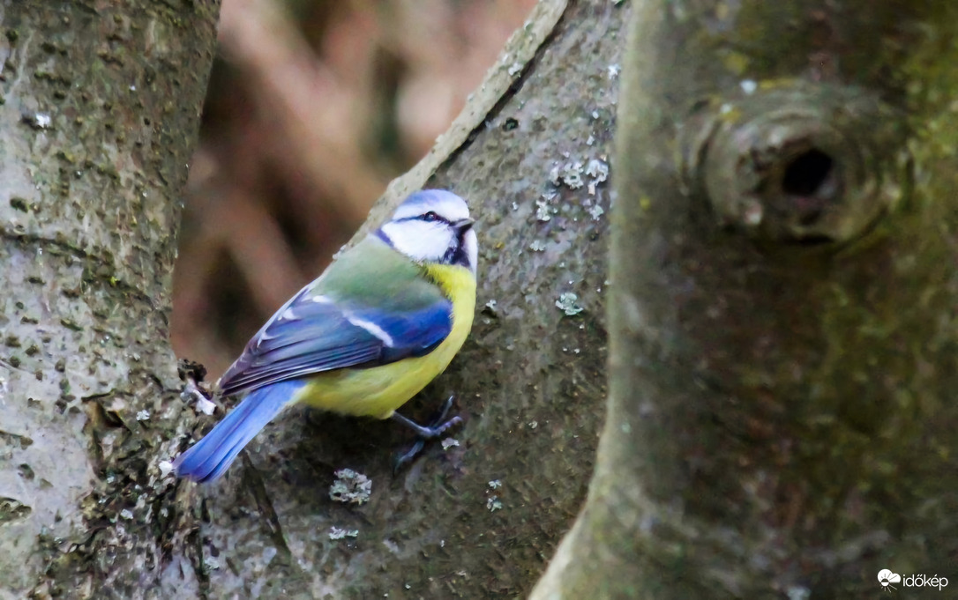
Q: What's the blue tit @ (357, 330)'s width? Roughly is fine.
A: I'd estimate 6 cm.
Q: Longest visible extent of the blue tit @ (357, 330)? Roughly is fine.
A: I'd put the blue tit @ (357, 330) at 11 cm.
